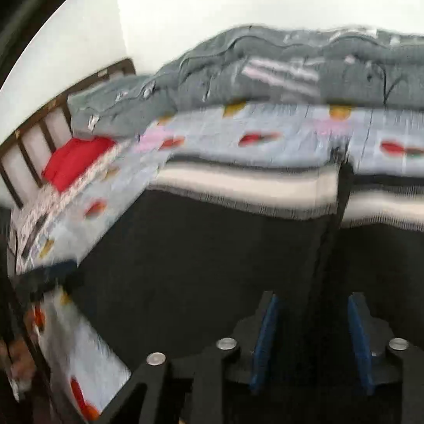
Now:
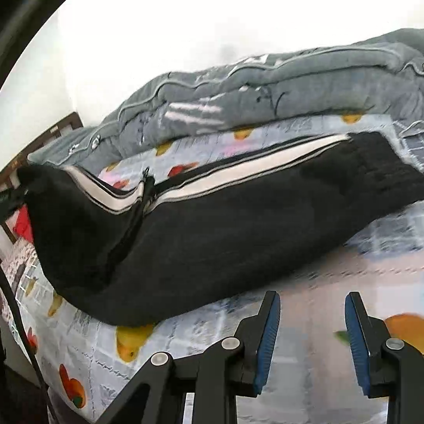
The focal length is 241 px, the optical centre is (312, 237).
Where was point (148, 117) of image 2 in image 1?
[218, 71]
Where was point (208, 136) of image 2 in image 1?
[295, 107]
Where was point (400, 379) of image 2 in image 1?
on the gripper
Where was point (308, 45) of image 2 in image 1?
[411, 30]
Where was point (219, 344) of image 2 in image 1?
on the gripper
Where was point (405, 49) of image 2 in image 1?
out of view
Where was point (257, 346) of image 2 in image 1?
on the gripper
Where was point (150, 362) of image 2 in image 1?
on the gripper
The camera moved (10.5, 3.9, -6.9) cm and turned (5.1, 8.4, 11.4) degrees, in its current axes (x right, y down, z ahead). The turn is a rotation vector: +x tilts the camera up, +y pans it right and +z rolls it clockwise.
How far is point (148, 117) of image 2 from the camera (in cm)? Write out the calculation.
Same point in image 1: (218, 71)
Lens distortion: too large to triangulate
Estimated depth ≈ 51.7 cm
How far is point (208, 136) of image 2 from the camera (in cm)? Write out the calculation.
Same point in image 1: (295, 107)
Lens distortion: too large to triangulate
Estimated depth ≈ 50.1 cm
